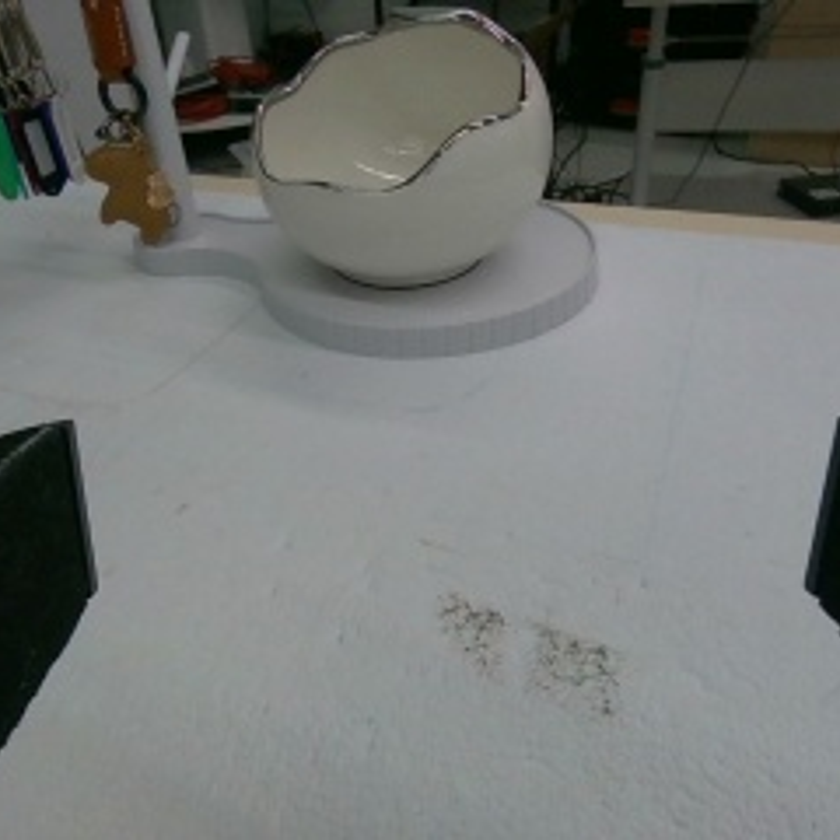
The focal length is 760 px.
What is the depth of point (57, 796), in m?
0.18
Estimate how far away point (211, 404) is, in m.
0.31
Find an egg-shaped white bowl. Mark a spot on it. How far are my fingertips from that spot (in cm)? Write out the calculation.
Where the fingertips would meet: at (427, 463), depth ≈ 11.2 cm
Egg-shaped white bowl: at (407, 131), depth ≈ 38.4 cm
Ahead = object depth - fingertip depth = 38.4 - 11.2 = 27.2 cm
Right of the fingertips ≈ 1.2 cm
Down from the fingertips ≈ -15.2 cm
Straight-line distance = √(ahead² + right² + down²) = √(27.2² + 1.2² + (-15.2)²) = 31.2 cm
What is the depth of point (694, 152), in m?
2.32
